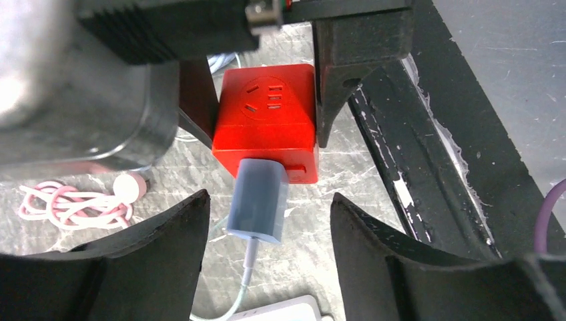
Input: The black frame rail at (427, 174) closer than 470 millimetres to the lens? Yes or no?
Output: yes
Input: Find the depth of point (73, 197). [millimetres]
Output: Looks like 392 millimetres.
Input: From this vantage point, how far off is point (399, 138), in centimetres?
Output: Estimated at 30.7 centimetres.
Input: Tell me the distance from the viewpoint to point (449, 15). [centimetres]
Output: 30.1 centimetres or so.
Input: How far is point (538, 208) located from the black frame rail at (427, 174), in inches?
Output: Around 3.9 inches.
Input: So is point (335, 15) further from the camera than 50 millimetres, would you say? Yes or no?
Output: yes
